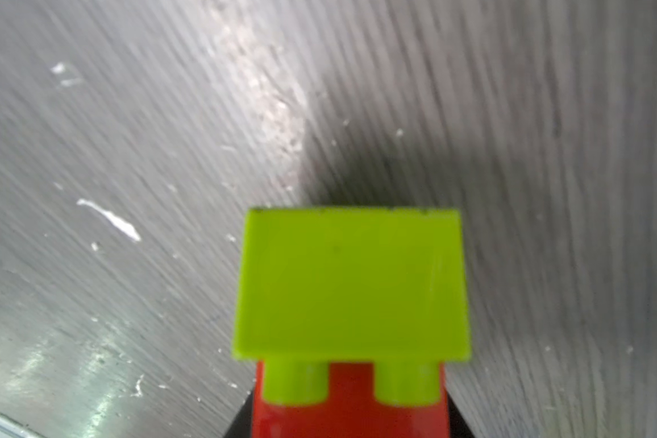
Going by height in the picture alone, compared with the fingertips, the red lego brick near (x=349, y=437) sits lower.
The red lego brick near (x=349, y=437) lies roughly 4.3 centimeters from the fingertips.
